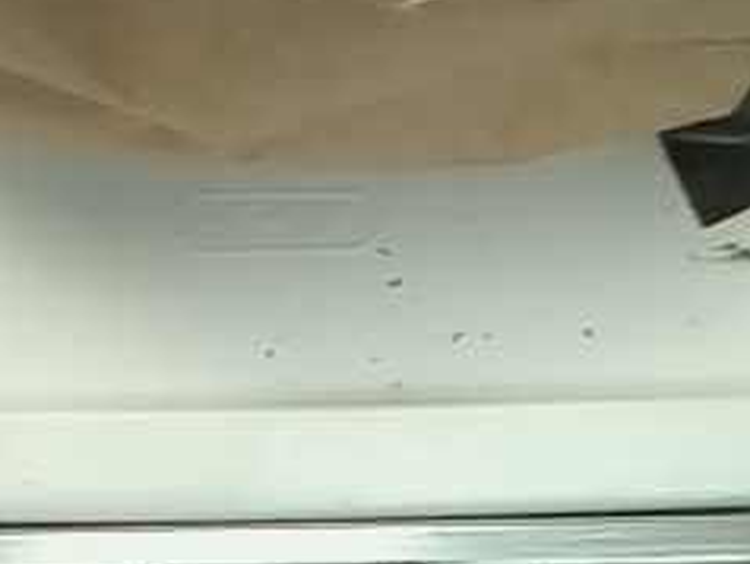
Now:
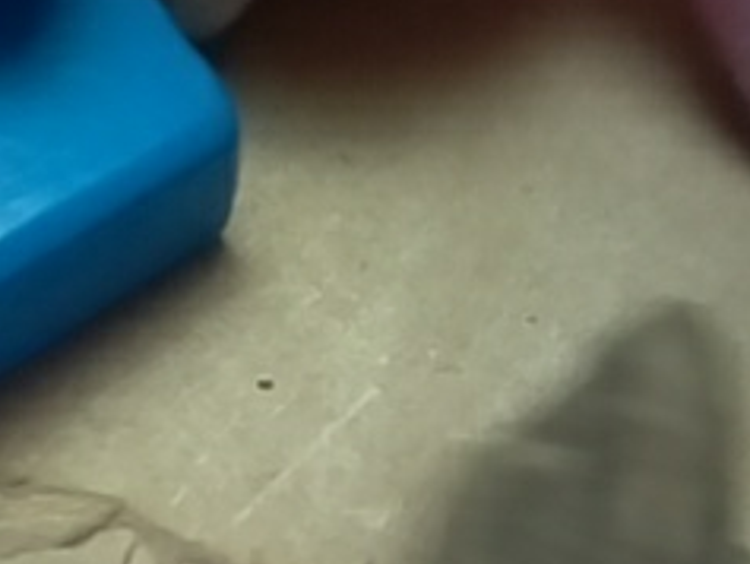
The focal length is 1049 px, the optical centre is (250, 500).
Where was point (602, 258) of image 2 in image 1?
out of view
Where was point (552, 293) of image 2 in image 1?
out of view
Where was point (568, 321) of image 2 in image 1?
out of view
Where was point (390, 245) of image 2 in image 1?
out of view
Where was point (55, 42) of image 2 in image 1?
out of view
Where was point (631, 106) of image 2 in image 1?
out of view
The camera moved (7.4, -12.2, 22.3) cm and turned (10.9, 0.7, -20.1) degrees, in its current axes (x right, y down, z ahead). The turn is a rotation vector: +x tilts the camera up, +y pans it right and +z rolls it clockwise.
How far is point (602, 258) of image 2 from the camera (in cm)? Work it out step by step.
Same point in image 1: out of view, so can't triangulate
Depth ≈ 7.1 cm
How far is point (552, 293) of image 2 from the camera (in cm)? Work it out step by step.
Same point in image 1: out of view, so can't triangulate
Depth ≈ 7.0 cm
